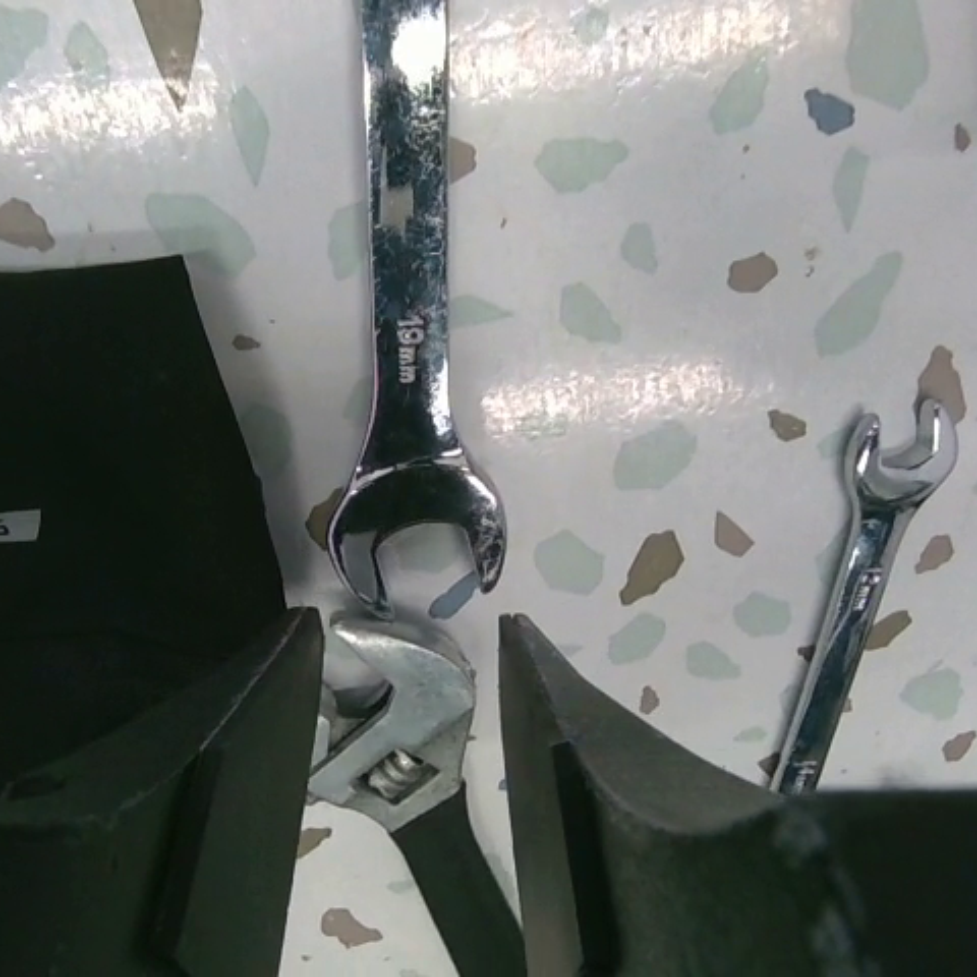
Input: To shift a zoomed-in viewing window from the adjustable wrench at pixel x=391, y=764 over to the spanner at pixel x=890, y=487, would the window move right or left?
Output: right
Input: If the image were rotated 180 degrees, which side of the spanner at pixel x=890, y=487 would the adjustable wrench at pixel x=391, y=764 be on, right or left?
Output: right
